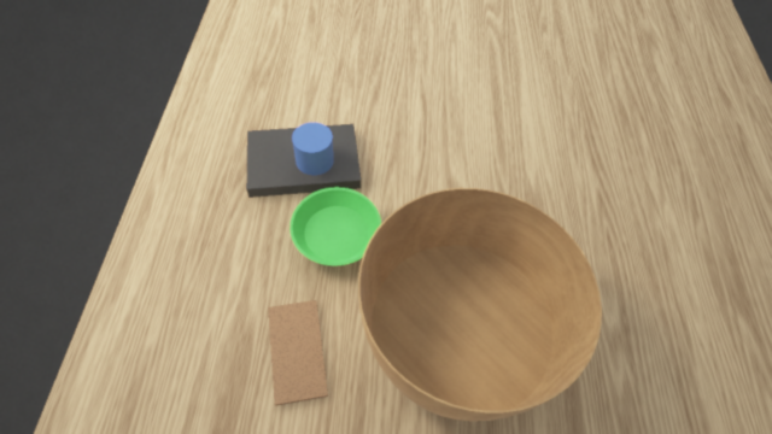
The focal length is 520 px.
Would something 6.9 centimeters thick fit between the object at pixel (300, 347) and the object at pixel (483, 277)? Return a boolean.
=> False
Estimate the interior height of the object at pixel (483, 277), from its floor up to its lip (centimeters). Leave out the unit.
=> 6.3
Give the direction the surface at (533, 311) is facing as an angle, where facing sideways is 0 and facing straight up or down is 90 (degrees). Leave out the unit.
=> 90
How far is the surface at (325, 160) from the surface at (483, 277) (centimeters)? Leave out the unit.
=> 15.4
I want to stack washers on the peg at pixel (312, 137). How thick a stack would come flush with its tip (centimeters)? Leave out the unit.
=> 2.9
